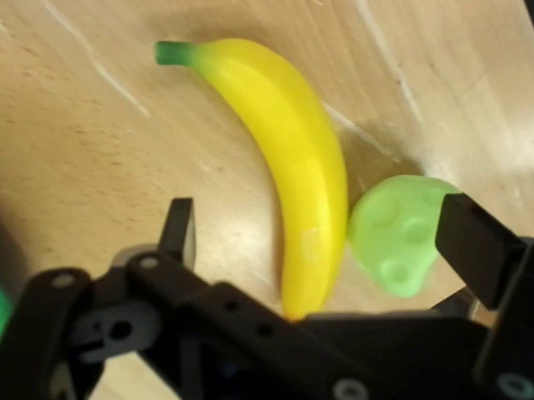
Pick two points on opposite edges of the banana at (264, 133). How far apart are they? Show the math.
Actual size ≈ 13.5 cm
Edge pixels: (218, 40), (336, 276)
Size in the image = √((336 - 218)² + (276 - 40)²) = 264 px
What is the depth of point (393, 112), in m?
0.243
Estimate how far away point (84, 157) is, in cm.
23.1
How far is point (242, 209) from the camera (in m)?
0.254
